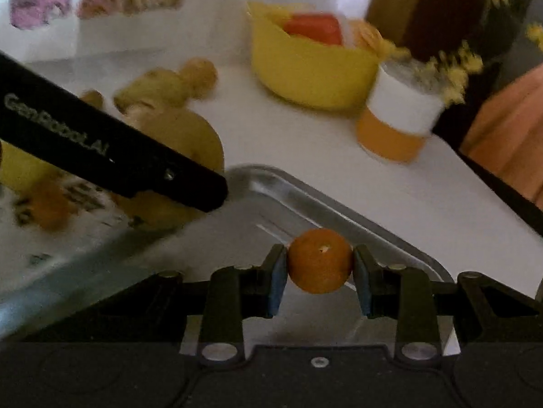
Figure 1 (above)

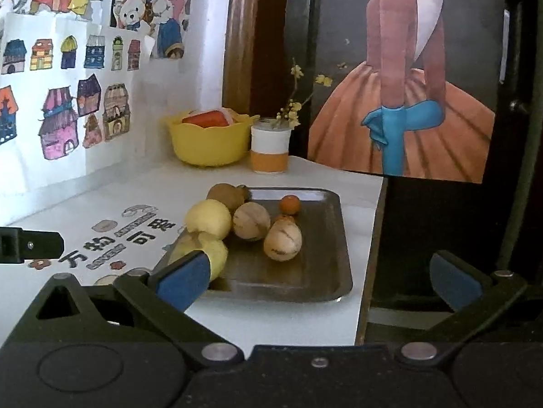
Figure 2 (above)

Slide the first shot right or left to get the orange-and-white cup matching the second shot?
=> left
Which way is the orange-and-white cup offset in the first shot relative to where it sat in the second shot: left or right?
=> right
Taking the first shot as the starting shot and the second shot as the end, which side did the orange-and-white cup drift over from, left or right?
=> right
